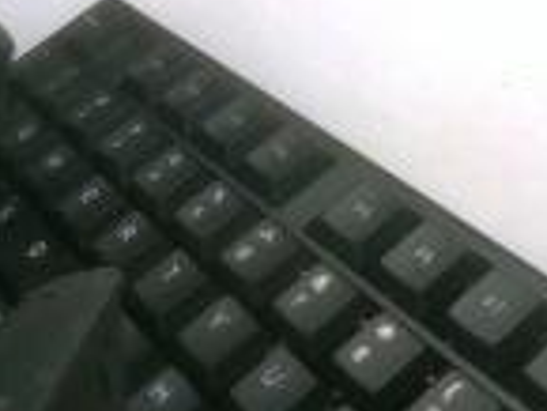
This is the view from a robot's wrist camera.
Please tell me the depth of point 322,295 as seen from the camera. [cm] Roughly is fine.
17
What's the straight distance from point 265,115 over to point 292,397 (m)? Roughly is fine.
0.08
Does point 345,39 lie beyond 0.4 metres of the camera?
No.
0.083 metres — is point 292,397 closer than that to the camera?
No.
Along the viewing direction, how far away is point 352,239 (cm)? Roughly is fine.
18
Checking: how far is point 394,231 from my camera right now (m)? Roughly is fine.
0.18
